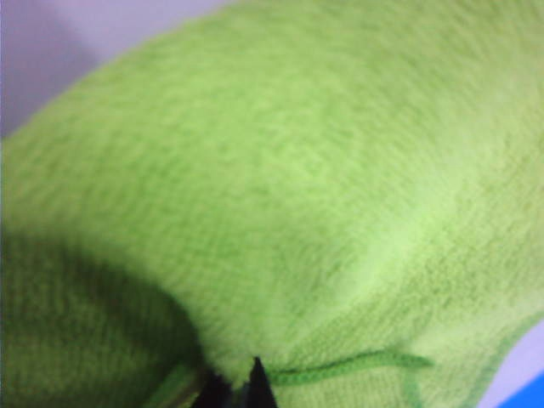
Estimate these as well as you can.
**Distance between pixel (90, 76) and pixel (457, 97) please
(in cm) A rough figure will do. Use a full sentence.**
The Euclidean distance from pixel (90, 76) to pixel (457, 97) measures 7 centimeters.

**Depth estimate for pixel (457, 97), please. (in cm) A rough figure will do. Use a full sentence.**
Measured from the camera, pixel (457, 97) is 8 centimeters away.

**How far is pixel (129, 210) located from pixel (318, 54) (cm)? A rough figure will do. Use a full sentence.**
Between pixel (129, 210) and pixel (318, 54), the distance is 4 centimeters.

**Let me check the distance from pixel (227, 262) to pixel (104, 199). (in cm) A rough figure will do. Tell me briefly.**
Straight-line distance, pixel (227, 262) to pixel (104, 199): 3 centimeters.

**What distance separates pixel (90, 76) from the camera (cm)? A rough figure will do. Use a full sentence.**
The camera depth at pixel (90, 76) is 7 centimeters.

